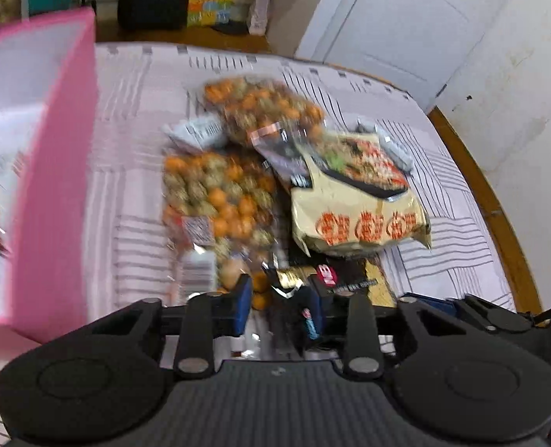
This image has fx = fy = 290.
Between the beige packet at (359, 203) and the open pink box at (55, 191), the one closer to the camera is the open pink box.
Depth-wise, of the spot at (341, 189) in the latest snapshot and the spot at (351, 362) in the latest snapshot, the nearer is the spot at (351, 362) in the latest snapshot.
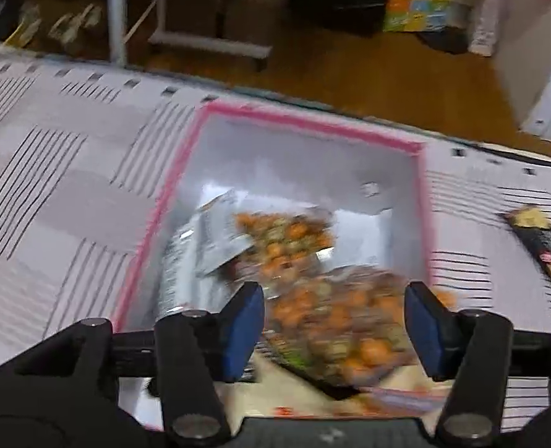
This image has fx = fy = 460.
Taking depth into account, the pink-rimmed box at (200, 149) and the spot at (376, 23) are 54.1 in apart.
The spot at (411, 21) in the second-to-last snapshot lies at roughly 39.8 in from the camera.
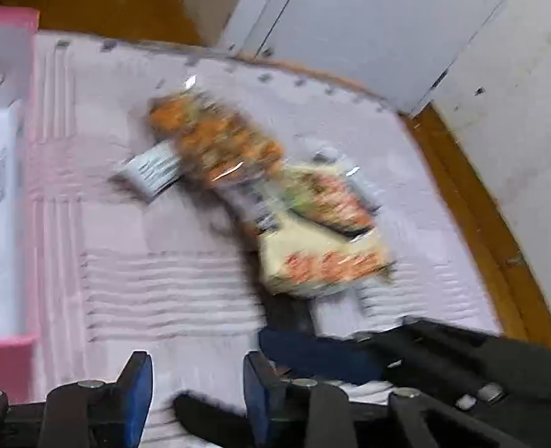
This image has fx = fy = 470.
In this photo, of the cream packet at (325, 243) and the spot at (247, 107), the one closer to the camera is the cream packet at (325, 243).
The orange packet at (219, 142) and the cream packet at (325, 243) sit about 5.0 in from each other.
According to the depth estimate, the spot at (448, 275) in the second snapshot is 17.3 in from the camera.
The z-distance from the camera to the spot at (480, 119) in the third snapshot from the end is 49.2 in.
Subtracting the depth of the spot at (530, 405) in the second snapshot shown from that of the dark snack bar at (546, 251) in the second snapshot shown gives 4.1 in.
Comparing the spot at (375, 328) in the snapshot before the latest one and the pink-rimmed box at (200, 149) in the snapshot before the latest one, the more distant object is the pink-rimmed box at (200, 149) in the snapshot before the latest one.
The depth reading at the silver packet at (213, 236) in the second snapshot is 15.4 in.
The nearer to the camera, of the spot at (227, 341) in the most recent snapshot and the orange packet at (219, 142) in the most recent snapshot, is the spot at (227, 341) in the most recent snapshot.
